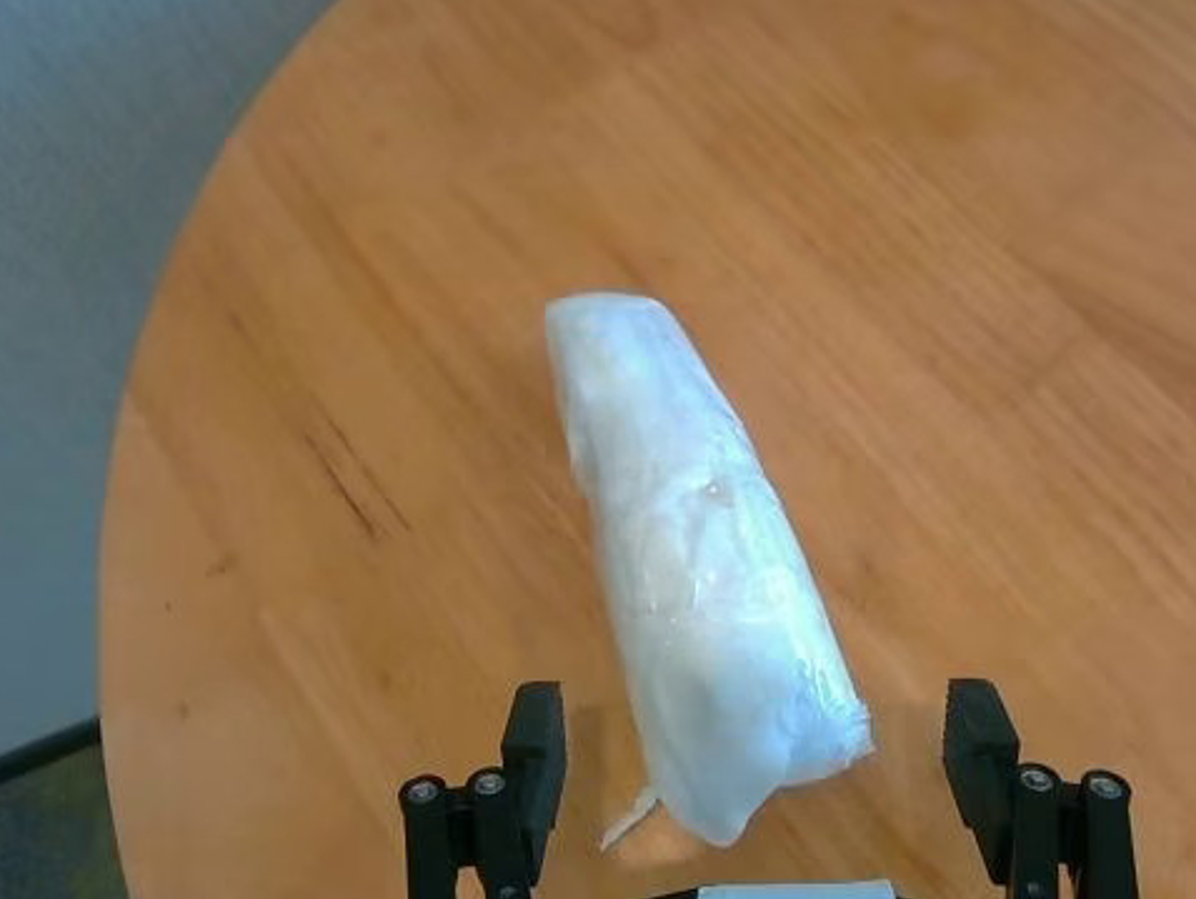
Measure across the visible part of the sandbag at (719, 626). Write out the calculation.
Physical size ≈ 11.9 cm
Opposite edges: (685, 330), (744, 830)
Size in the image = √((744 - 685)² + (830 - 330)²) = 503 px
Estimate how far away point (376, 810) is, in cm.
23.1
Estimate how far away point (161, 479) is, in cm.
26.9
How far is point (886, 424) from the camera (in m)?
0.268
